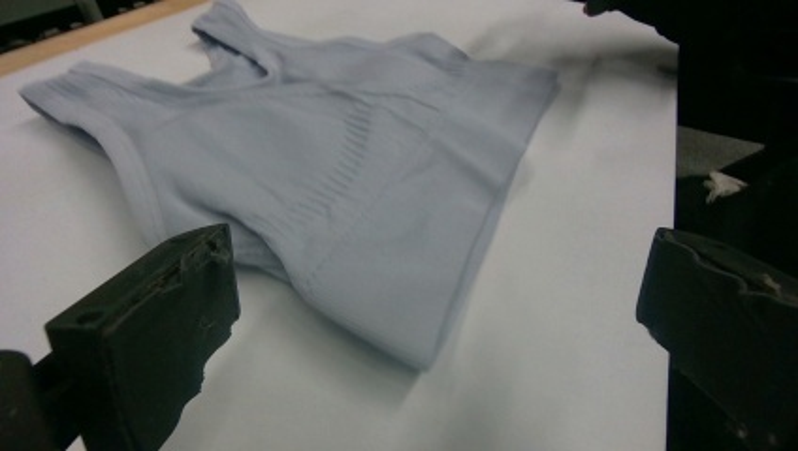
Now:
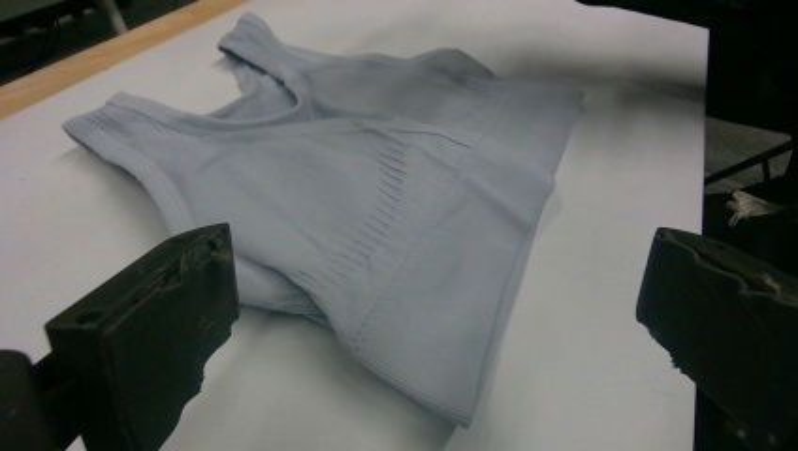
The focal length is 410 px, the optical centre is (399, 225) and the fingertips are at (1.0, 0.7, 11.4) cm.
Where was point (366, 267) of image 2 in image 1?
[325, 216]
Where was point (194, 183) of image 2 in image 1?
[152, 137]
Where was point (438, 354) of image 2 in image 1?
[398, 299]
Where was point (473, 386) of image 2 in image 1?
[435, 331]
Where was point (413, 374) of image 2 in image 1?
[369, 316]
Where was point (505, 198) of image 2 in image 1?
[475, 158]
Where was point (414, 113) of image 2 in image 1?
[385, 81]
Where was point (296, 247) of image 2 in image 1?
[253, 195]
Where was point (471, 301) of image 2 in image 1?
[437, 254]
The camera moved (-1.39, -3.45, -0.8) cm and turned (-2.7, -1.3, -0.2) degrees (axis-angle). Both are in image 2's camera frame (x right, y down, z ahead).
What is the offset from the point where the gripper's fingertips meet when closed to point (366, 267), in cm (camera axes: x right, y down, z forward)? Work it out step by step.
In image 1: (325, 216)
Lens distortion: small
With the camera's turn undone = (325, 216) rotated by (2.7, 1.3, 0.2) degrees = (334, 196)
Disparity in y = 196 - 267 = -71 px
Pixels from centre = 196 - 225 = -29 px
Depth = (focal length * move down - pixels from centre * move ahead) / disparity = (410 * (-3.45) - (-29) * (-0.8)) / (-71) = (-1414.5 - 23.2) / (-71) = -1437.7 / (-71) = 20.2 cm
Right of the camera = (x - centre x) * depth / focal length = (366 - 399) * 20.2 / 410 = -1.6 cm
Down from the camera = (y - centre y) * depth / focal length = (267 - 225) * 20.2 / 410 = 2.1 cm
Offset = (right, down, depth) - fingertips = (-1.6, 2.1, 20.2) - (1.0, 0.7, 11.4) = (-2.6, 1.4, 8.8) cm
Between the fingers? no
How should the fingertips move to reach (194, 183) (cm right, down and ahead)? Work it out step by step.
In image 1: (152, 137)
Lens distortion: small
With the camera's turn undone = (152, 137) rotated by (2.7, 1.3, 0.2) degrees = (162, 117)
Disparity in y = 117 - 183 = -66 px
Pixels from centre = 117 - 225 = -108 px
Depth = (focal length * move down - pixels from centre * move ahead) / disparity = (410 * (-3.45) - (-108) * (-0.8)) / (-66) = (-1414.5 - 86.4) / (-66) = -1500.9 / (-66) = 22.7 cm
Right of the camera = (x - centre x) * depth / focal length = (194 - 399) * 22.7 / 410 = -11.3 cm
Down from the camera = (y - centre y) * depth / focal length = (183 - 225) * 22.7 / 410 = -2.3 cm
Offset = (right, down, depth) - fingertips = (-11.3, -2.3, 22.7) - (1.0, 0.7, 11.4) = (-12.3, -3.0, 11.3) cm
Between the fingers? no
